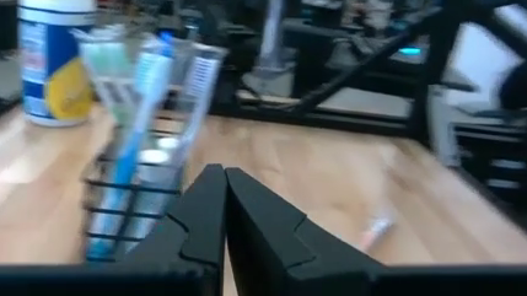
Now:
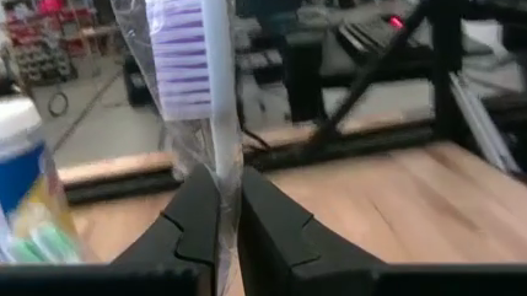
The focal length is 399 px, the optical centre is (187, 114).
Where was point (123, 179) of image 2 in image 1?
hidden
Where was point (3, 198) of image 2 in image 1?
[50, 58]
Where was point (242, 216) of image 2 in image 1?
on the gripper
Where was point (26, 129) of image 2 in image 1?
[86, 12]
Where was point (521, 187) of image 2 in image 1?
[453, 181]
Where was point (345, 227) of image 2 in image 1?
[307, 168]
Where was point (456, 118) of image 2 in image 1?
[423, 123]
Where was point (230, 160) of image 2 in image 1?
moved
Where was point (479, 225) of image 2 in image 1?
[410, 192]
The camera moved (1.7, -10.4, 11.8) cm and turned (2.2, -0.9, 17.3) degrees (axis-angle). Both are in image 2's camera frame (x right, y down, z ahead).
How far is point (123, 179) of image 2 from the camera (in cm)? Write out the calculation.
In image 1: hidden, so can't triangulate
Depth ≈ 82.6 cm
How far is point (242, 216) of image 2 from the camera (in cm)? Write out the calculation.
In image 1: it moves with the camera, so can't triangulate
Depth ≈ 8.7 cm
